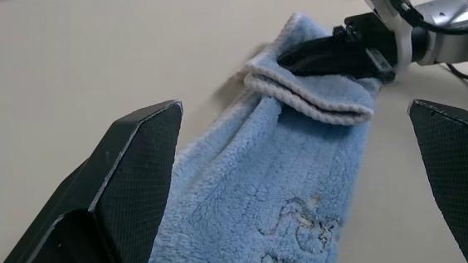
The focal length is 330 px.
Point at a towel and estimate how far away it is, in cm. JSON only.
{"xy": [262, 187], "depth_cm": 18.9}
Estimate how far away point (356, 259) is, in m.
0.169
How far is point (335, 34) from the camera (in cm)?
29.5
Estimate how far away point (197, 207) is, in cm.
16.9
